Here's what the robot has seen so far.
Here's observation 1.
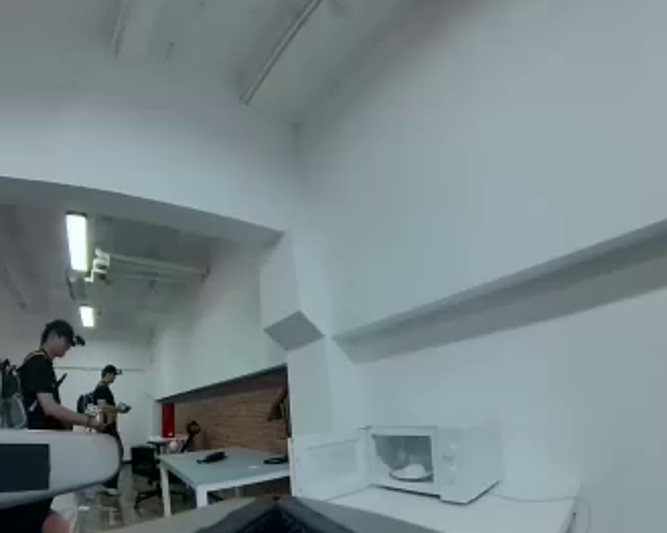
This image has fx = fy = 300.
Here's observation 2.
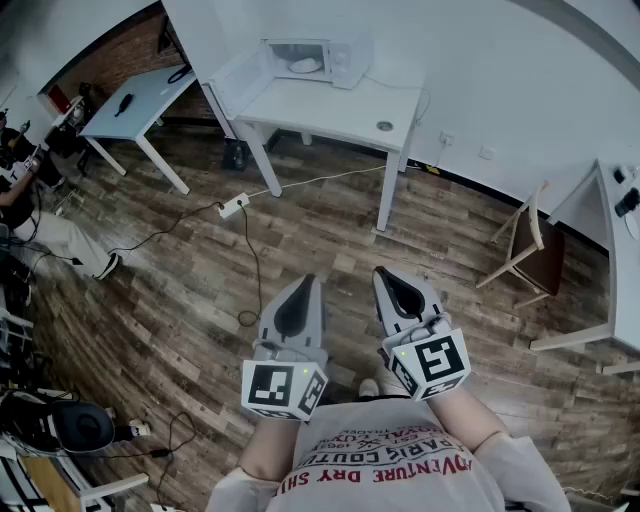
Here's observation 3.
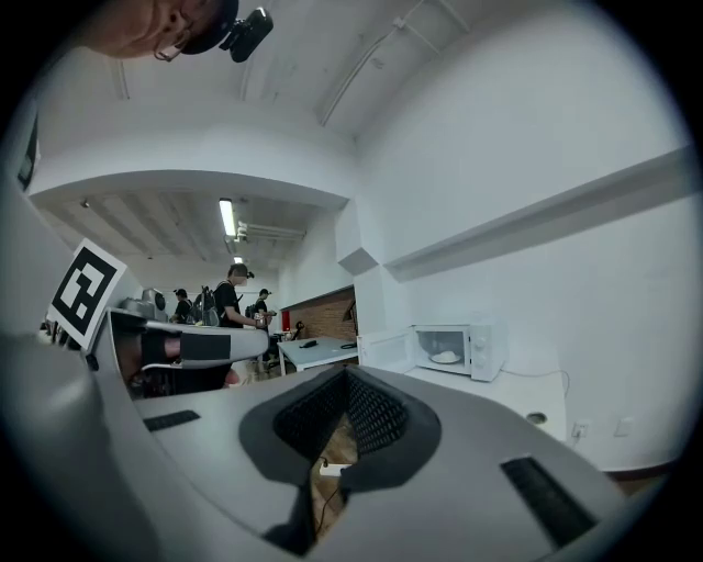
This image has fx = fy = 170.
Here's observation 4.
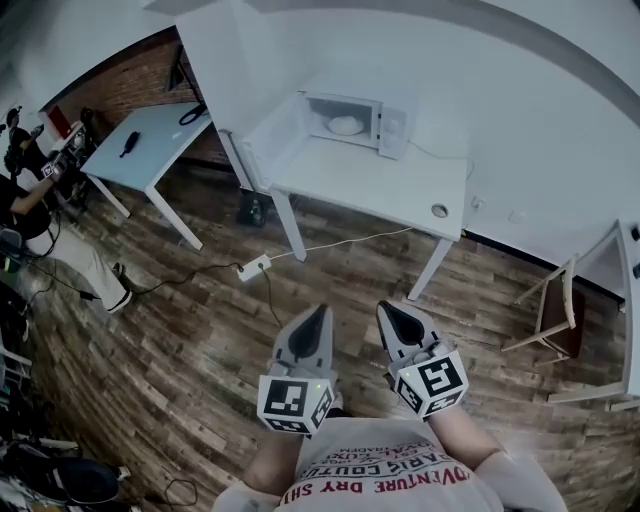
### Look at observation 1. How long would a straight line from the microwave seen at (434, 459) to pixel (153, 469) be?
4.47 m.

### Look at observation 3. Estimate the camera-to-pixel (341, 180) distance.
1.44 m.

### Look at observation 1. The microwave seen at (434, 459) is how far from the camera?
0.88 m.

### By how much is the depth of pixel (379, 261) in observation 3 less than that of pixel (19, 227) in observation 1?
1.45 m.

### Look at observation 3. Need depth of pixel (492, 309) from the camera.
0.75 m.

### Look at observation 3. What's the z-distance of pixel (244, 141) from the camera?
1.02 m.

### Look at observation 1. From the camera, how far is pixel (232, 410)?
2.76 m.

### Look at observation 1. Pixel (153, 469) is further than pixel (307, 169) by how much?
1.19 m.

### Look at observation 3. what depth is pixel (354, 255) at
1.39 m.

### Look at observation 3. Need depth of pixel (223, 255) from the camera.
5.00 m.

